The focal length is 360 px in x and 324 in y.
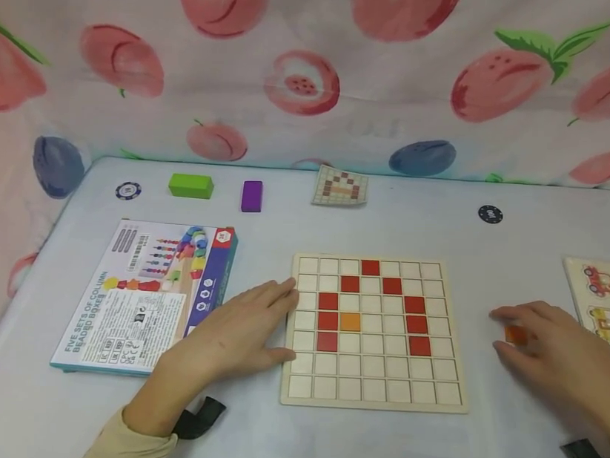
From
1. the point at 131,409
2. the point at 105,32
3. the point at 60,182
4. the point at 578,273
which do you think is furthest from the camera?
the point at 60,182

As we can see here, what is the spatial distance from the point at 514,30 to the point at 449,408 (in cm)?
46.5

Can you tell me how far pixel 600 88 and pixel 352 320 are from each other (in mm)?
436

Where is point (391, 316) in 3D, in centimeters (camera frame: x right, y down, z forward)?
(11.6, 13.0, 46.8)

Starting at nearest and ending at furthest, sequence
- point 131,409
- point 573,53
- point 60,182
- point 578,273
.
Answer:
1. point 131,409
2. point 573,53
3. point 578,273
4. point 60,182

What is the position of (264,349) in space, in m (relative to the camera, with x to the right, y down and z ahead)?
(-0.044, 0.146, 0.387)

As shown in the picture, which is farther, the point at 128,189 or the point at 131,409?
the point at 128,189

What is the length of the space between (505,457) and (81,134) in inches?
29.22

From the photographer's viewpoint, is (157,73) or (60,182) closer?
(157,73)

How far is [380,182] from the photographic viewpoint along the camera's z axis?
611mm

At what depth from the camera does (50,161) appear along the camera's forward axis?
21.30 inches

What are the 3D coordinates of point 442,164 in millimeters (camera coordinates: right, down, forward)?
(225, -116, 577)

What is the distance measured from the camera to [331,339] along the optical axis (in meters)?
0.451

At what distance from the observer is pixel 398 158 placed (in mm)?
571

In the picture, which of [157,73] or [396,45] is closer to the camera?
[396,45]

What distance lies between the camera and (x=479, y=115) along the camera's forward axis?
471 millimetres

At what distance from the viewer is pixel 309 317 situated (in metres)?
0.468

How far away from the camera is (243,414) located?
1.326ft

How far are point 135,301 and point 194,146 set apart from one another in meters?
0.284

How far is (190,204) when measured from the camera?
578 millimetres

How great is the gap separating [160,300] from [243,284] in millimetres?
107

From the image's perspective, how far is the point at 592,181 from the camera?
581 mm

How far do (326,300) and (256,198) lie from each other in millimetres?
219
